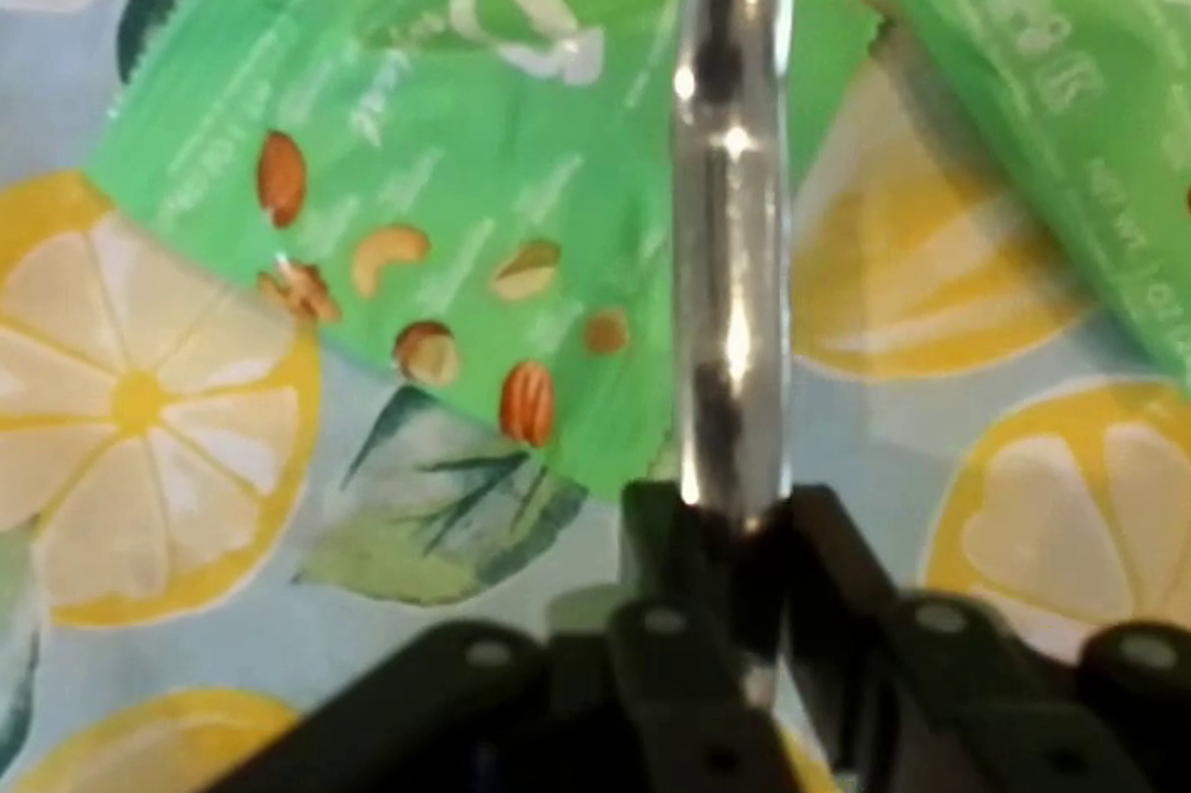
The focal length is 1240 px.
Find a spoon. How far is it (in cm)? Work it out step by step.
Location: (731, 247)
Edge pixels: (674, 255), (788, 256)
Apparent size = sqrt((788 - 674)**2 + (256 - 255)**2) = 114 px
True size ~ 1.4 cm
Distance = focal length * true size / apparent size = 1240 * 1.4 / 114 = 15.2 cm
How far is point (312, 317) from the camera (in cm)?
19.8
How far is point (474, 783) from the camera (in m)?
0.11
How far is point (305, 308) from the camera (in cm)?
19.7
